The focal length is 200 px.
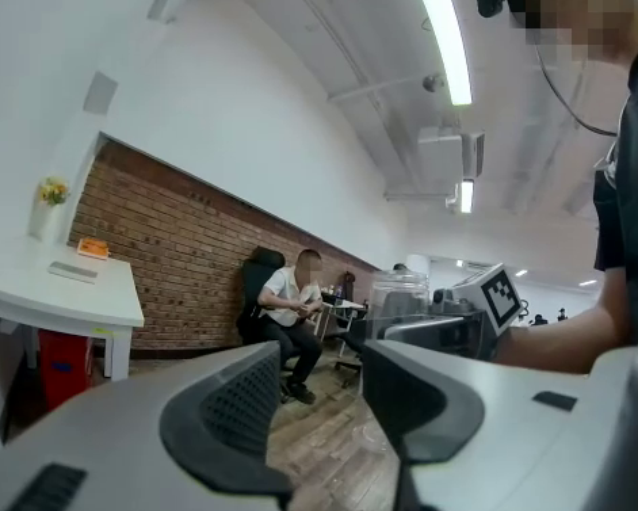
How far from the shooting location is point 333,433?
3.672 ft

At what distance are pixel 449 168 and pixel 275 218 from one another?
226.3 cm

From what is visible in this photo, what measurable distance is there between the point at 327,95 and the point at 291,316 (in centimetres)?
242.9

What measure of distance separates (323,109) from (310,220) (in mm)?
1309

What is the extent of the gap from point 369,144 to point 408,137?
1.971 feet

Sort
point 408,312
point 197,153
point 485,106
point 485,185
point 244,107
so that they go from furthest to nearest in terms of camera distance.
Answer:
1. point 485,185
2. point 485,106
3. point 244,107
4. point 197,153
5. point 408,312

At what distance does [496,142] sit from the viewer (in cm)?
214.1

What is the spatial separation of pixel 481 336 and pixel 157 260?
1.659 metres

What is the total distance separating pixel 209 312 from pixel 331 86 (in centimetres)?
267.0

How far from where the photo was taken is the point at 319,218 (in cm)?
228.9

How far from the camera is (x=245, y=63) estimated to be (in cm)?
123.3

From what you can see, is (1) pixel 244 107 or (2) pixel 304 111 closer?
(1) pixel 244 107

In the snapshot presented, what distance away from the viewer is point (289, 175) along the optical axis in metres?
1.845

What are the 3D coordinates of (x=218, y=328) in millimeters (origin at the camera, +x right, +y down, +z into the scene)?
(-888, 654, 1667)

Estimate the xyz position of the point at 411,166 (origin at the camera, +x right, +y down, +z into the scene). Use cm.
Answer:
(160.5, -155.5, 319.4)

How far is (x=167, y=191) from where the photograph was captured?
1188 millimetres

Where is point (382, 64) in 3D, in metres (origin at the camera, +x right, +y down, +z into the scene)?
(0.673, -2.031, 1.623)

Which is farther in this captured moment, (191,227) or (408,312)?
(191,227)

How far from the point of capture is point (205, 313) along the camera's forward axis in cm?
155.4

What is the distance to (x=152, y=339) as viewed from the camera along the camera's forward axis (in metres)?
1.227

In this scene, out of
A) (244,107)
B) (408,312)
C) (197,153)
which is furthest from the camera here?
(244,107)

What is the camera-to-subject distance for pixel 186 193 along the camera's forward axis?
4.241 ft

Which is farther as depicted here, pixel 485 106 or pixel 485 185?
pixel 485 185
